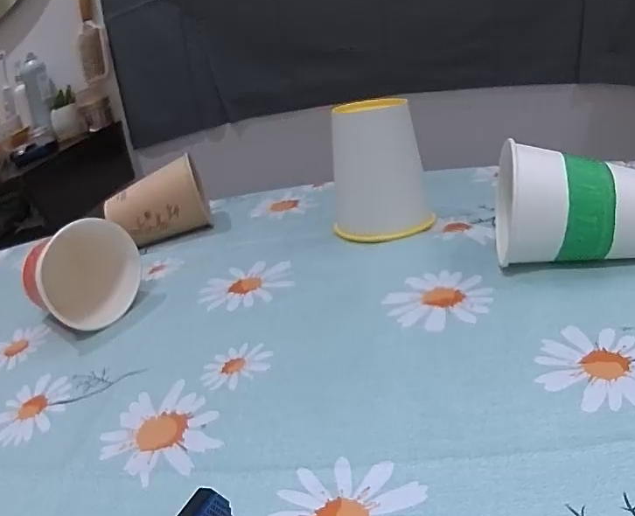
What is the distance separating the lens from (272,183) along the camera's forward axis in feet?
3.596

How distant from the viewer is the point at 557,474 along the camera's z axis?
6.39 inches

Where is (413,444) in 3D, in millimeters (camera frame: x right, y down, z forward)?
(35, 70, 193)

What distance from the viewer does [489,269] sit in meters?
0.307

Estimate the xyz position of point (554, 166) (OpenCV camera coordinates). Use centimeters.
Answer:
(12.5, -5.3, 27.0)

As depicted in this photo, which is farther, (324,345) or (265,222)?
(265,222)

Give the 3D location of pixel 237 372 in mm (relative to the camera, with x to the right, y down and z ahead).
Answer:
(-41, 55, 264)

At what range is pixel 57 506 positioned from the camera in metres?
0.200

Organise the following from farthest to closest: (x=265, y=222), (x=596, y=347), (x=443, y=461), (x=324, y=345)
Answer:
(x=265, y=222)
(x=324, y=345)
(x=596, y=347)
(x=443, y=461)

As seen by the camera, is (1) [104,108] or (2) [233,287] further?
(1) [104,108]

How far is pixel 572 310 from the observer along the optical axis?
9.88 inches

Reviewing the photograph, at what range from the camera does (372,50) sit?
94.0cm

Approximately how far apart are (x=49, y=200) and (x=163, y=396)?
778 mm

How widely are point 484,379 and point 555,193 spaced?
0.113 metres

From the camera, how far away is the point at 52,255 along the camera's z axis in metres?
0.318

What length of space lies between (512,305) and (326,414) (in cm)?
11.5

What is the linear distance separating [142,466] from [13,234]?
0.946 meters

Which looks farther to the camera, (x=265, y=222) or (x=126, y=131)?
(x=126, y=131)

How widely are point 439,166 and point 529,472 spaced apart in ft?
2.944

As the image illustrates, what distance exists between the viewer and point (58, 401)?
0.275m

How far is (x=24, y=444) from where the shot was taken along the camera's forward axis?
0.809 ft

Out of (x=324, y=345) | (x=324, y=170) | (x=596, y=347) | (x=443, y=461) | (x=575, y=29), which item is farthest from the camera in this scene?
(x=324, y=170)

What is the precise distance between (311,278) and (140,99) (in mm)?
902
